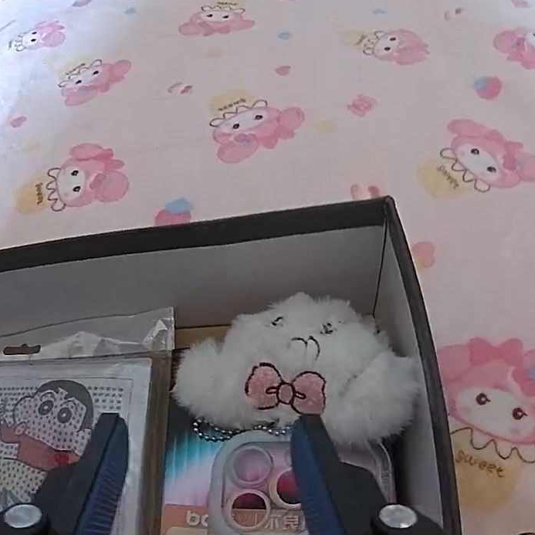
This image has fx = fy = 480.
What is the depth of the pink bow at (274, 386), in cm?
20.6
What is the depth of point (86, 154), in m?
0.401
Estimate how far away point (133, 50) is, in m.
0.482
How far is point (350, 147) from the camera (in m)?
0.347
